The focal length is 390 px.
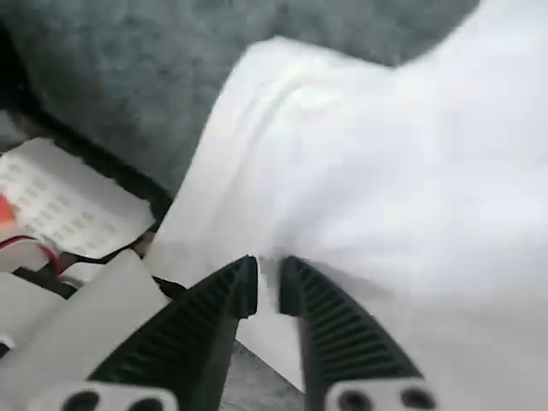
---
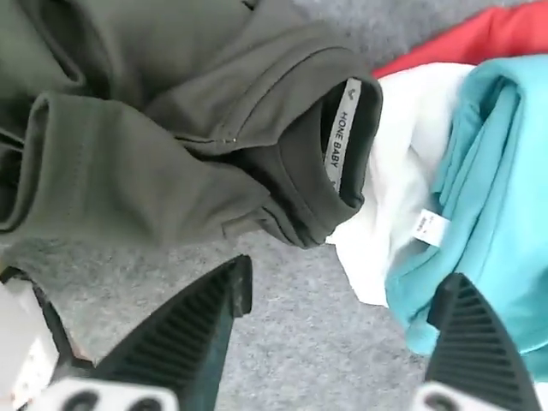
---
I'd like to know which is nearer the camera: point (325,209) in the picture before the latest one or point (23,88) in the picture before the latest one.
Point (325,209) in the picture before the latest one.

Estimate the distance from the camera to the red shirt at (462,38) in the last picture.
200mm.

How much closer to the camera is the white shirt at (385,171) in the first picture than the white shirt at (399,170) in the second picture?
73mm.

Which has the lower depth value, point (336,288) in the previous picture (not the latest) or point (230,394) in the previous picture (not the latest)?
Point (336,288) in the previous picture (not the latest).

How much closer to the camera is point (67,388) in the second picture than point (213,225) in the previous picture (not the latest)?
81mm.

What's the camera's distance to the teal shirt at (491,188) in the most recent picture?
161mm.

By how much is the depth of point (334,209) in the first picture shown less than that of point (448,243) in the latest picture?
51mm.

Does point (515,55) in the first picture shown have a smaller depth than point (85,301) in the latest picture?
Yes.

